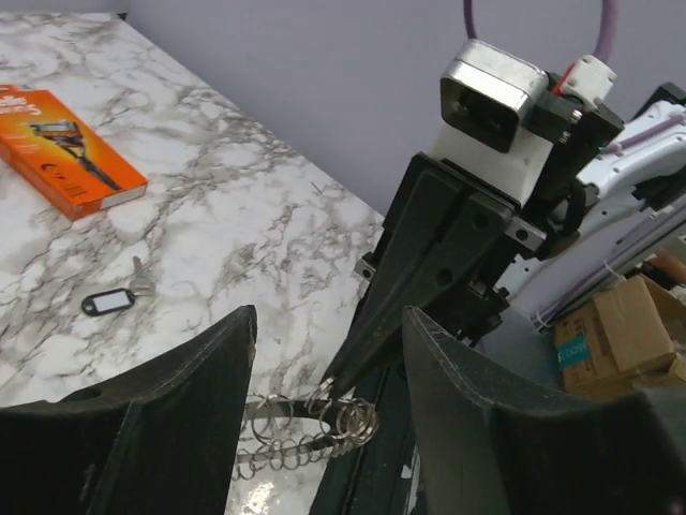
Assess if pixel [273, 259] is at a larger distance from the camera than pixel [487, 292].
yes
how far away is pixel [189, 53] from the camera in this shot
No need to be exact.
826 mm
depth of pixel [381, 457]
No need to be exact.
460 mm
Do you think pixel [271, 259] or pixel [299, 58] is closer to the camera?
pixel [271, 259]
Find the distance between pixel [189, 53] and pixel [273, 259]. No need to be exact.
526 mm
